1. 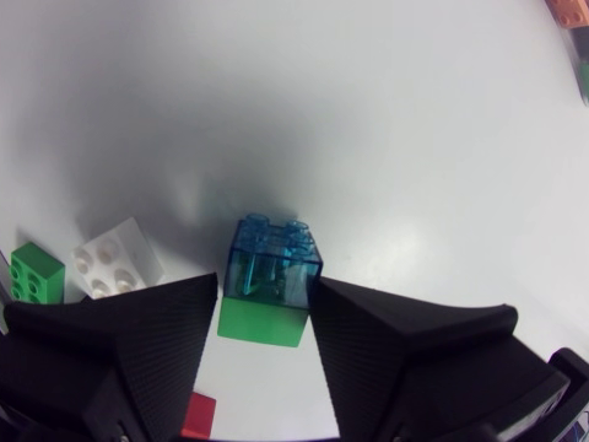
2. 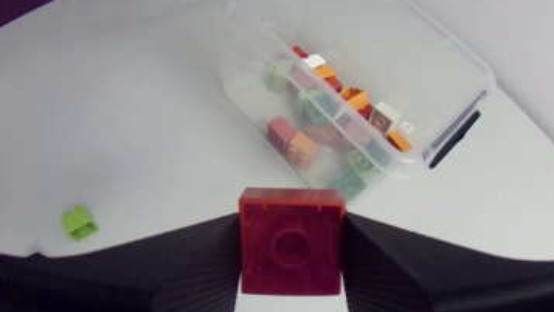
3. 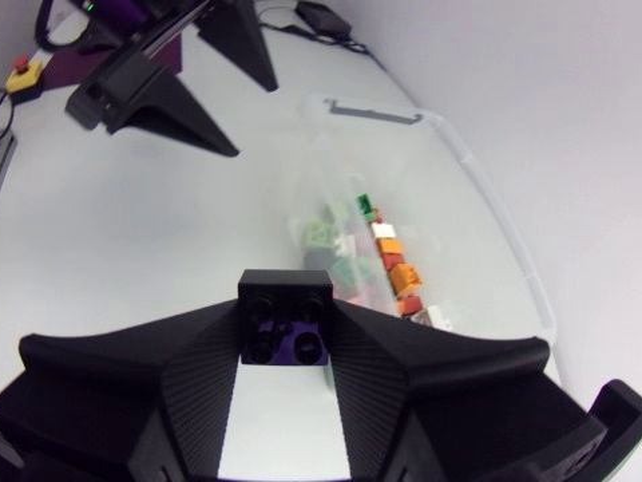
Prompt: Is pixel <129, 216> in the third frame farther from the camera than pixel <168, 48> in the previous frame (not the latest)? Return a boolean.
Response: false

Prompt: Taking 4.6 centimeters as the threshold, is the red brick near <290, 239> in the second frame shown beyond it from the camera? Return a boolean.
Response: true

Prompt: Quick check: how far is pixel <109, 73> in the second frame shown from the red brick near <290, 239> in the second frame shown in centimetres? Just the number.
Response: 45.5

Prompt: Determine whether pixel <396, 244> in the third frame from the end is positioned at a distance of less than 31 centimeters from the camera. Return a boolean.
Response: true

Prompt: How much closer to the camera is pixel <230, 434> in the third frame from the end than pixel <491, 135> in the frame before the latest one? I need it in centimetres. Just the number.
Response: 33.8

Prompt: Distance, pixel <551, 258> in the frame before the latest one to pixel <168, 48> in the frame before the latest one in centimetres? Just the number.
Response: 66.9

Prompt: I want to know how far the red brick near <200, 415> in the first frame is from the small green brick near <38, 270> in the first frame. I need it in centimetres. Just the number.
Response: 12.6

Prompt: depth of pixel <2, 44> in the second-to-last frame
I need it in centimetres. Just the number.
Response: 45.5

